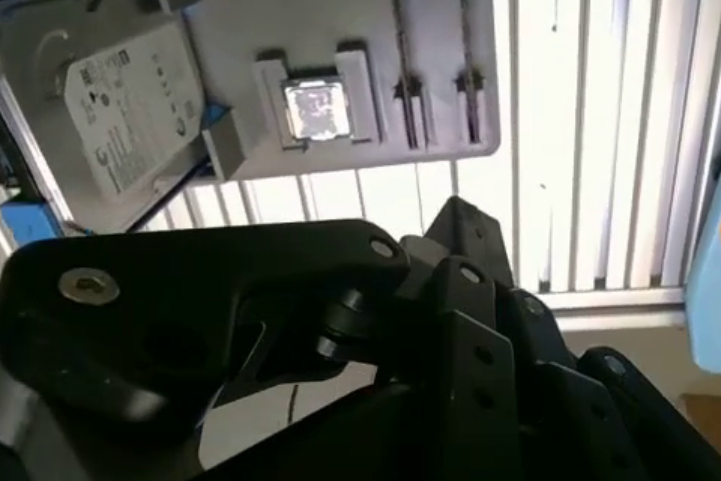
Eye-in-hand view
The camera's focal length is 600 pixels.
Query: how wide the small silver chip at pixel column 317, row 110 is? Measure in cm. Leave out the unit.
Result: 3.6
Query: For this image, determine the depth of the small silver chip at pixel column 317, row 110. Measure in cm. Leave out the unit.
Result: 34.4
